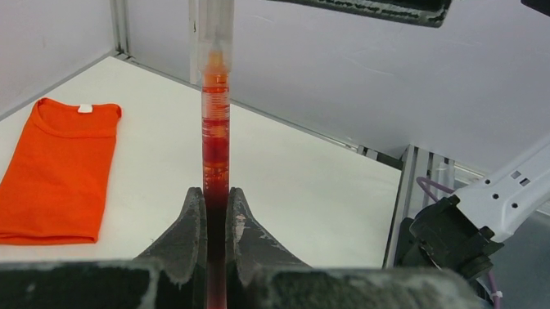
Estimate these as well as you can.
Operator: Can you tell me whether the red pen or the folded orange shirt is closer to the camera? Answer in JSON.
Robot: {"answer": "red pen"}
Operator: Give me the direct distance from the folded orange shirt at (x=56, y=170) to the red pen at (x=216, y=129). Measure in centimetres. Answer in JSON.
Robot: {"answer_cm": 51.1}
Operator: Would the folded orange shirt make it through a 20 centimeters-wide passage? Answer in JSON.
Robot: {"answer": true}
